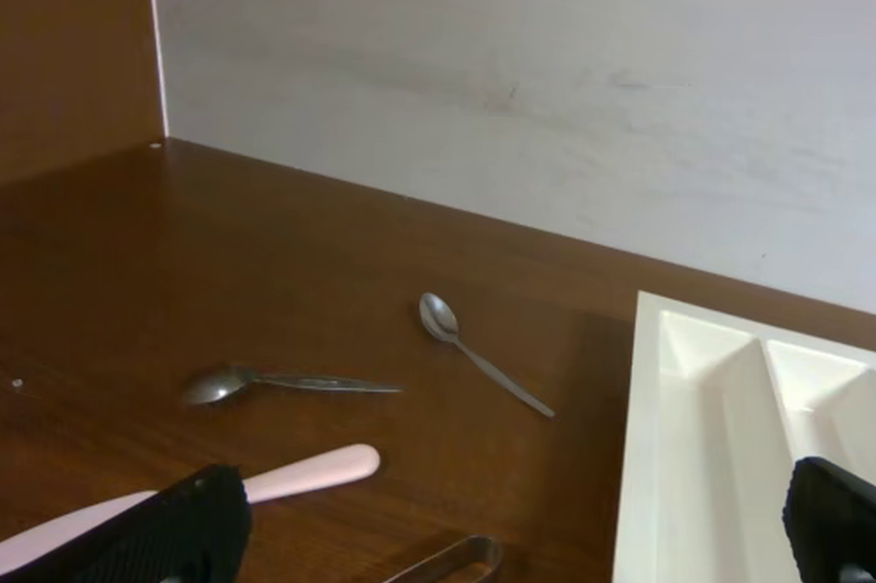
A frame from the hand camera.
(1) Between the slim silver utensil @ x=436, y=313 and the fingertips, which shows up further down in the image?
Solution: The fingertips.
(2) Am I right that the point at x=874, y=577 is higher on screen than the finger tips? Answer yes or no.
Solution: No.
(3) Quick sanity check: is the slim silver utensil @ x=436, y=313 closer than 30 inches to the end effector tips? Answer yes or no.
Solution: Yes.
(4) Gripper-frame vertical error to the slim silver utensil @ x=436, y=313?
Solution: Down by 5.5 inches.
